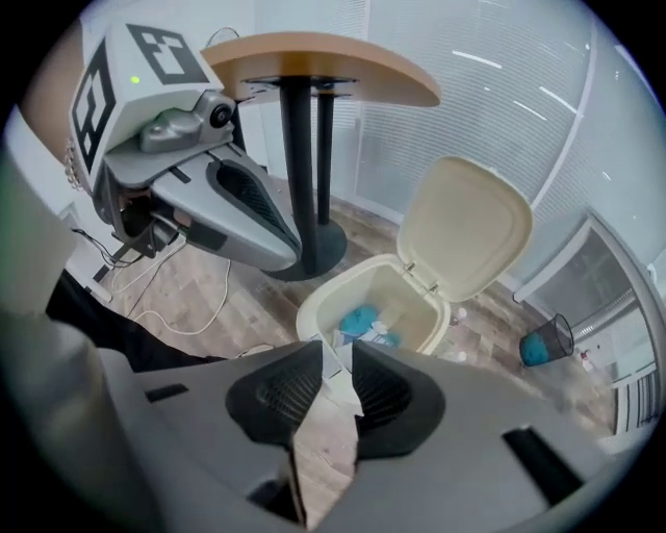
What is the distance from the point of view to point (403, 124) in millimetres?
637

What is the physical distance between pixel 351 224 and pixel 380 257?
28.28 inches

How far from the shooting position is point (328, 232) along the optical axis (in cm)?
94.4

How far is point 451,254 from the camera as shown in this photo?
245 millimetres

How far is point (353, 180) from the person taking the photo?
1037 mm

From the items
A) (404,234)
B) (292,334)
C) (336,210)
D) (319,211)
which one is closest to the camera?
(404,234)

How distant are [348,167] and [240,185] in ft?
3.59

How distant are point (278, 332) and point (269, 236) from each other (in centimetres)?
64.1

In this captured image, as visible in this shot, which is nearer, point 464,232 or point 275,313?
point 464,232

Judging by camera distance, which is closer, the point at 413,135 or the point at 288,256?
the point at 288,256

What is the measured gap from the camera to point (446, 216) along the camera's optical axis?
9.02 inches

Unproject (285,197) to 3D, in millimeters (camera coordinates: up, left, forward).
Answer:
(572, 408, 1231)

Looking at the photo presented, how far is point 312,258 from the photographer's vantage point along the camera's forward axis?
0.69m

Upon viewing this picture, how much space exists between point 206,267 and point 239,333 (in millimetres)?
502

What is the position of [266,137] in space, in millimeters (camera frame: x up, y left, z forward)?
(1260, 665, 1239)

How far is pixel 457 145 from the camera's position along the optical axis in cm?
55.2

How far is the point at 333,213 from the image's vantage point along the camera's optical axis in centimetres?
107.8

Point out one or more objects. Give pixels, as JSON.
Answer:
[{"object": "small dark mesh basket", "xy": [544, 338]}, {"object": "white scrap", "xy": [340, 384]}]
